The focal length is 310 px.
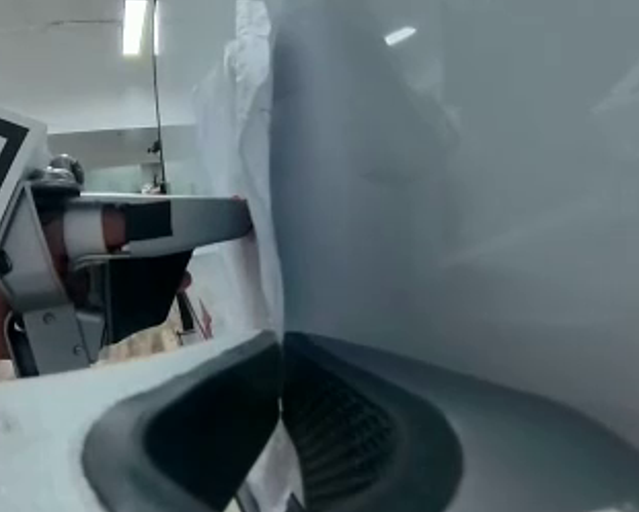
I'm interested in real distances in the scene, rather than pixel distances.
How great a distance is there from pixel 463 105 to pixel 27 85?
4.968 meters

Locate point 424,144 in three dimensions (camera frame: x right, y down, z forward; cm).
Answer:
(2.7, -2.7, 7.3)

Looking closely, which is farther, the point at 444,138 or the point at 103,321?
the point at 103,321

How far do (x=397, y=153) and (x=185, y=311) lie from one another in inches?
42.92

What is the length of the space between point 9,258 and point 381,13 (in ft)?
0.600

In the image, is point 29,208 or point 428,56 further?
point 29,208

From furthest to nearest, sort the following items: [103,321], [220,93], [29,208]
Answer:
1. [220,93]
2. [103,321]
3. [29,208]

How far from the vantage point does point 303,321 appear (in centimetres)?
16.1

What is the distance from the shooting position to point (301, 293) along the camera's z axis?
0.158 meters

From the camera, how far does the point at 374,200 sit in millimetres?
94

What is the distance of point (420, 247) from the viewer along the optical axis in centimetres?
8.4

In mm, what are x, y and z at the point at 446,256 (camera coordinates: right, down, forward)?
(32, 1, 77)

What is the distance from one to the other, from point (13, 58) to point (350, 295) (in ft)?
16.488

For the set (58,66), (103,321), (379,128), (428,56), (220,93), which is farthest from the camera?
(58,66)

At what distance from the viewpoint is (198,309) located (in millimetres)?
590

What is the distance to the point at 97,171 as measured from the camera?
4.036 meters

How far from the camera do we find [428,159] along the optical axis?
0.073 meters

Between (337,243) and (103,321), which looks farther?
(103,321)

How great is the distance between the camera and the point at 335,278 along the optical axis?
0.412 feet

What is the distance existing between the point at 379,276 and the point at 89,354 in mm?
155

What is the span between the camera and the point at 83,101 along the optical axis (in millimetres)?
3130

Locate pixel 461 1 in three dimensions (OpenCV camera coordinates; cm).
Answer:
(3.3, -5.3, 5.0)

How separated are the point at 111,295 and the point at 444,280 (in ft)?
0.617
